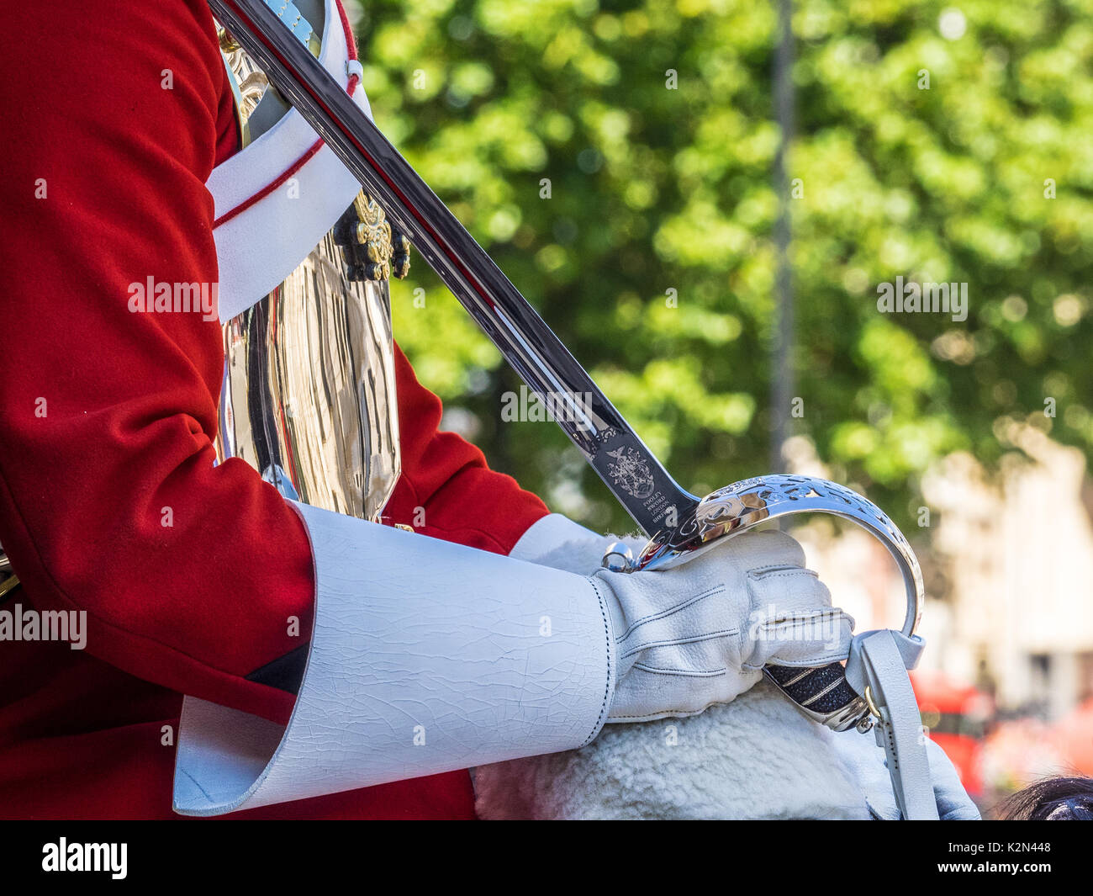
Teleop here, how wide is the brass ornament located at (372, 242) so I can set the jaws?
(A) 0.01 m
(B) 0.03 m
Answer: (B) 0.03 m
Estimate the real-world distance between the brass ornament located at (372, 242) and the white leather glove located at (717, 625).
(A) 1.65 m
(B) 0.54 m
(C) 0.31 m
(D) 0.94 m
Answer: (C) 0.31 m
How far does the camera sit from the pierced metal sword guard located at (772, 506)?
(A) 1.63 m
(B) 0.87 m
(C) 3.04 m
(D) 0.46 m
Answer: (B) 0.87 m
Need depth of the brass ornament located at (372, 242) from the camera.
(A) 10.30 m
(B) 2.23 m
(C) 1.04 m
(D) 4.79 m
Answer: (C) 1.04 m
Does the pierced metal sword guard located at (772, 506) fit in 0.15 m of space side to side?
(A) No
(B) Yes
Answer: (B) Yes
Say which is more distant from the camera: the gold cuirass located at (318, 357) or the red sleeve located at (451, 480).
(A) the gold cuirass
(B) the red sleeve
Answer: (B) the red sleeve
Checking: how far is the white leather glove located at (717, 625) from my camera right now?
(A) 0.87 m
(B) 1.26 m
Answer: (A) 0.87 m
